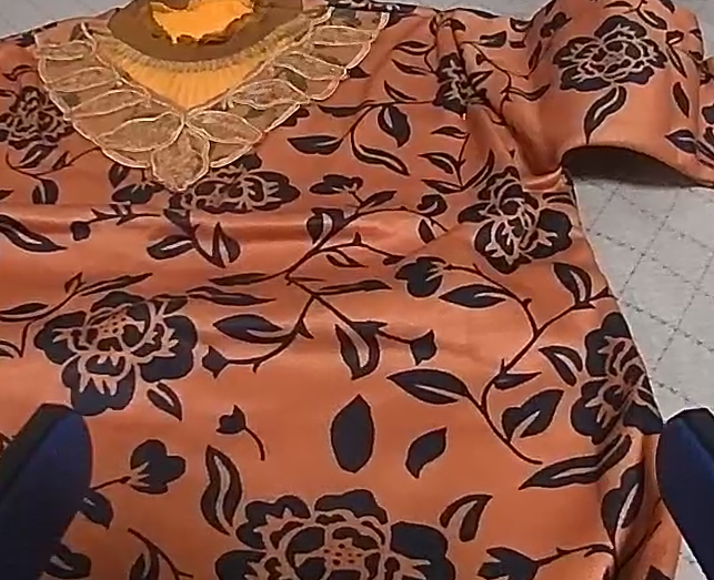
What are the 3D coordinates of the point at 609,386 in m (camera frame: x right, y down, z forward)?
(0.106, 0.043, 0.275)

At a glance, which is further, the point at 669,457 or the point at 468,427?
the point at 468,427

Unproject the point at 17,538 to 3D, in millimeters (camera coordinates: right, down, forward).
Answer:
(-48, 37, 85)

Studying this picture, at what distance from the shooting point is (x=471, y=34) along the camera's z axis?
0.461 m

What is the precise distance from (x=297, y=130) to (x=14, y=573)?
0.346 meters

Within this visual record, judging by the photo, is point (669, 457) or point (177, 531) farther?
point (177, 531)

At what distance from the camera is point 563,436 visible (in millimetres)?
263

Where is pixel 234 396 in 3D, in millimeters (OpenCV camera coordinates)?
(-50, 45, 277)

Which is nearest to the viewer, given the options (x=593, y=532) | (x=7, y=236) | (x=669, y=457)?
(x=669, y=457)

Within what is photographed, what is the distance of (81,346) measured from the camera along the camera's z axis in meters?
0.283

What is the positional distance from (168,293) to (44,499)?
8.78 inches

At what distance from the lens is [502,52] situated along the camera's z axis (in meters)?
0.446

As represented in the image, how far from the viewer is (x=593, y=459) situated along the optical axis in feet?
0.833

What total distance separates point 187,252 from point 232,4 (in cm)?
25.0

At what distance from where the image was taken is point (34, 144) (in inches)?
15.28

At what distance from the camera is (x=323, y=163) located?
382 mm

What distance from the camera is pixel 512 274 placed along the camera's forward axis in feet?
1.023

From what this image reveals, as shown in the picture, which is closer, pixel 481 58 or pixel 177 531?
pixel 177 531

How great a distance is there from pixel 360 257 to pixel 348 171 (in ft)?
0.228

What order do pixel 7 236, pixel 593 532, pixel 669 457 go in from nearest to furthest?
pixel 669 457
pixel 593 532
pixel 7 236

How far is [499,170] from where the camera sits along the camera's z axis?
14.23 inches

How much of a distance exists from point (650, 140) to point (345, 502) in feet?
0.816

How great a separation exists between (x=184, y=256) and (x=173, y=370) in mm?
71
